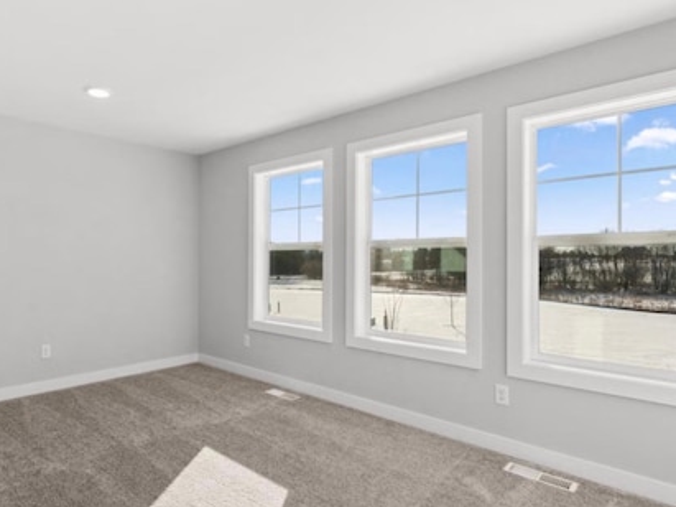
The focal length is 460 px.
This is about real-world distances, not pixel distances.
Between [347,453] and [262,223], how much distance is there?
104 inches

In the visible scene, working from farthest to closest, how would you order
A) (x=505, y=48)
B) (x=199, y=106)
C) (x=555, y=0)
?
(x=199, y=106)
(x=505, y=48)
(x=555, y=0)

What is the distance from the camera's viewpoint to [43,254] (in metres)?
3.84

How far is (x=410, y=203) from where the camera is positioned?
3.79 m

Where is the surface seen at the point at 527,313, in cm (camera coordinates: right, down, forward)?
(116, 39, 310)

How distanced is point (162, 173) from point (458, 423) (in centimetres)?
378

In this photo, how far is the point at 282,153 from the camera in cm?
446

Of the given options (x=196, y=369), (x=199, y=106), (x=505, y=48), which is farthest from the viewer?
(x=196, y=369)

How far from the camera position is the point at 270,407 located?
3.72 m

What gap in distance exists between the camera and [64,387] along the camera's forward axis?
155 inches

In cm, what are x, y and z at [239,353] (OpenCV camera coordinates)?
(-108, 107, 478)

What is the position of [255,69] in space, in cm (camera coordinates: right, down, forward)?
(-56, -121, 301)

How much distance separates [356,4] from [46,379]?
13.0 feet

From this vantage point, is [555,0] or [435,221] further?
[435,221]

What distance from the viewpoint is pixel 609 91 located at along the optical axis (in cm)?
285

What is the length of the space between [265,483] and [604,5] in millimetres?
3013

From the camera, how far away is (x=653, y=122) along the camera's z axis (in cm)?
287

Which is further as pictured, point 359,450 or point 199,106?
point 199,106

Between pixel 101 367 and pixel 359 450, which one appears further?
pixel 101 367

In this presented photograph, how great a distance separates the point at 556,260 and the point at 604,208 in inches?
15.6

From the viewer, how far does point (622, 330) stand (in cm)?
295

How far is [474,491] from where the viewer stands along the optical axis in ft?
8.41

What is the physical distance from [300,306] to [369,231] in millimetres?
1104
